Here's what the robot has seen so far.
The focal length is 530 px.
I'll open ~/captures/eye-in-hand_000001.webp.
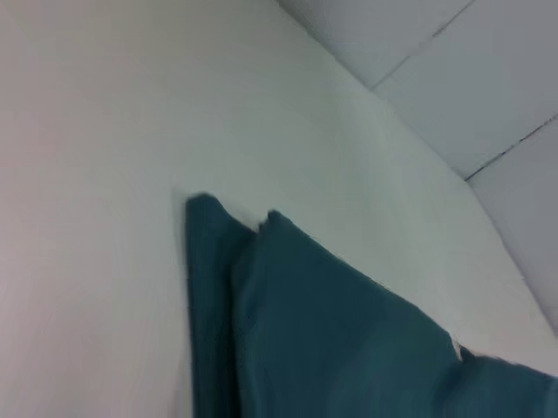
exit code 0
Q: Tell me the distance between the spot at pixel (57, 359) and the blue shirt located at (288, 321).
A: About 16.2 cm.
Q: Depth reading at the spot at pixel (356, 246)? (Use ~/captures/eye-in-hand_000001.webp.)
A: About 51.5 cm.
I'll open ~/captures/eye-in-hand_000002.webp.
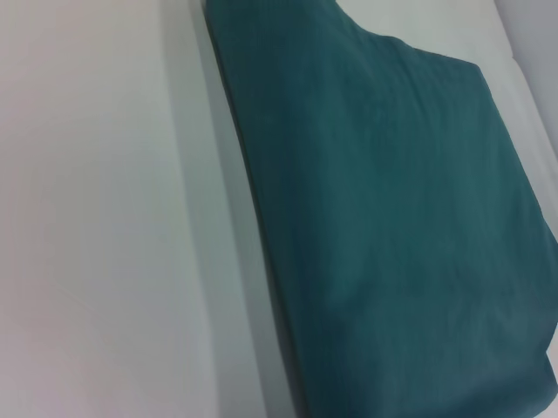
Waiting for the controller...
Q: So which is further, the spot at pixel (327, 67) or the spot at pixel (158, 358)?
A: The spot at pixel (327, 67).
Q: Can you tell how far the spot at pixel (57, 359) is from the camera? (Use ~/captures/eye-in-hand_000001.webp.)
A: About 21.3 cm.
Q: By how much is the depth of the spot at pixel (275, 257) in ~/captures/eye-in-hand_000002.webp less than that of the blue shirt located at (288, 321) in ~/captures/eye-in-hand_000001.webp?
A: 12.6 cm.
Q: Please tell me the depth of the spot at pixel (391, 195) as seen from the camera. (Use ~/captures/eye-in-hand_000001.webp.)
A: About 72.6 cm.
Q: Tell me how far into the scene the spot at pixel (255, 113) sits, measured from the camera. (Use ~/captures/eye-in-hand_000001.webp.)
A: About 53.5 cm.
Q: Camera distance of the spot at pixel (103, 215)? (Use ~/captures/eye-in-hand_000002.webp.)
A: About 17.1 cm.
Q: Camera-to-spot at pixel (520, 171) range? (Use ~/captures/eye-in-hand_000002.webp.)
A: About 36.2 cm.
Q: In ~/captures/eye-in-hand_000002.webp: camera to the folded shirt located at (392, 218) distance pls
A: About 24.3 cm.
